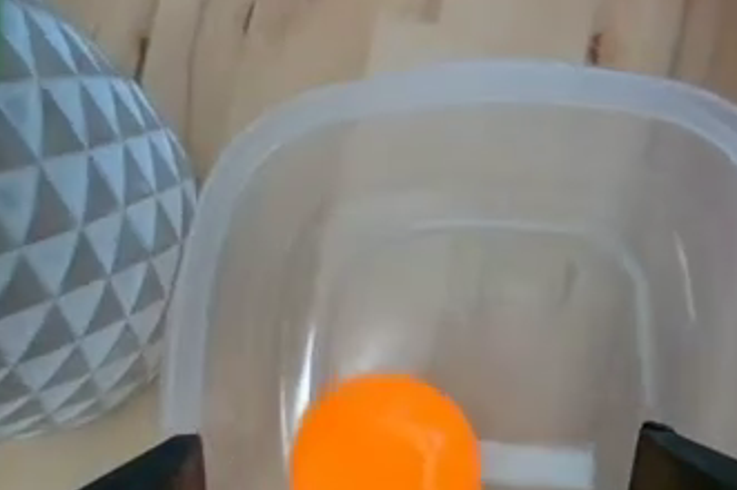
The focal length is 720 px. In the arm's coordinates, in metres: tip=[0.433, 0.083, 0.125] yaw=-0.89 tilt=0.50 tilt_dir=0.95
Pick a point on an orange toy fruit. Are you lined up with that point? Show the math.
Orange toy fruit: pixel (386, 462)
Going straight down, the gripper lands at: (430, 451)
Gap right in the picture: about -0.011 m
Gap up in the picture: about -0.003 m
Picture right, in the arm's axes = (cos(yaw), sin(yaw)) = (cos(-0.89), sin(-0.89)) = (0.629, -0.777)
Picture up, in the arm's axes = (-sin(yaw), cos(yaw)) = (0.777, 0.629)
Move = gap right * picture right + gap up * picture up = -0.011 * (0.629, -0.777) + (-0.003) * (0.777, 0.629) = (-0.009, 0.007) m
Goal = tip + move = (0.433, 0.083) + (-0.009, 0.007) = (0.424, 0.090) m
Length of the move = sqrt((-0.009)^2 + 0.007^2) = 0.011 m
Lined up (within 0.02 m)? 0.011 < 0.02, so yes
